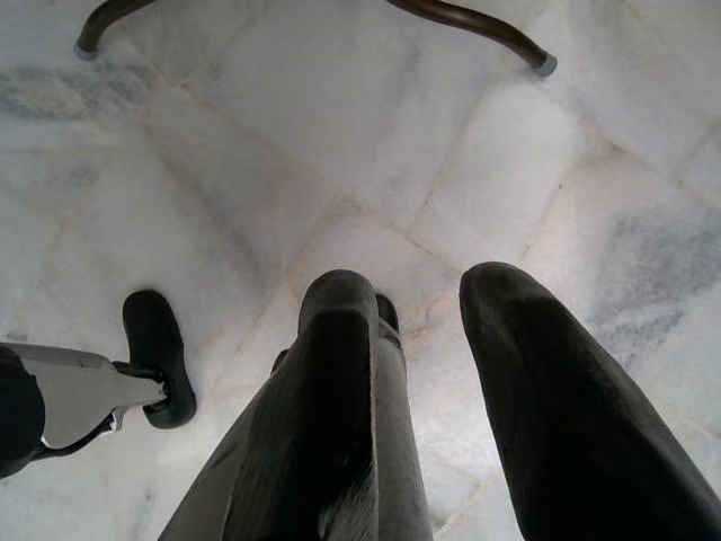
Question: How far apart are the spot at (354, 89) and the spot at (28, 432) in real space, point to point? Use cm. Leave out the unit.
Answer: 52.4

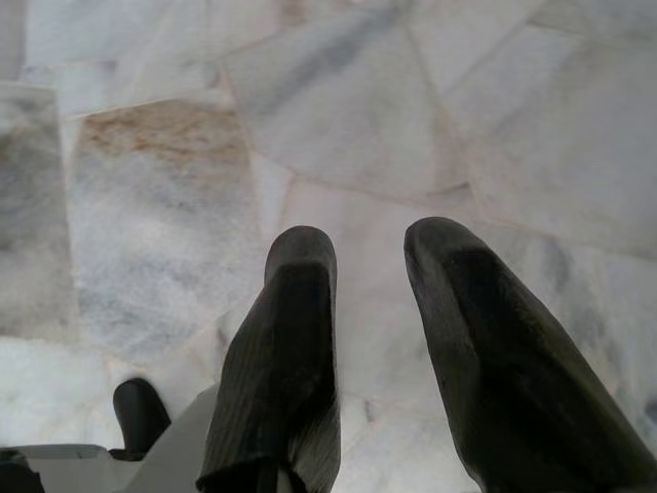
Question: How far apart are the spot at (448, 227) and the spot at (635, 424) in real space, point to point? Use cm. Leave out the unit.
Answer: 75.4

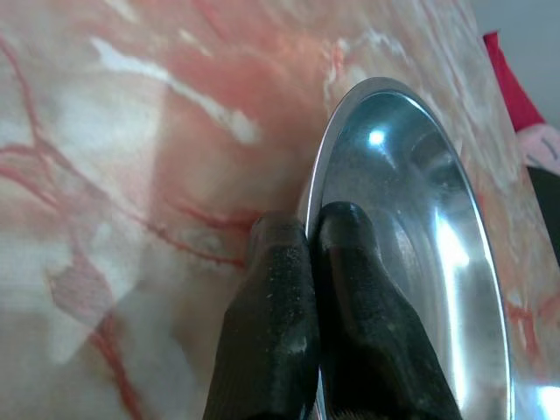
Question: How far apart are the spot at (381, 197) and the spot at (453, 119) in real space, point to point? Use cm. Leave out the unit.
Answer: 21.5

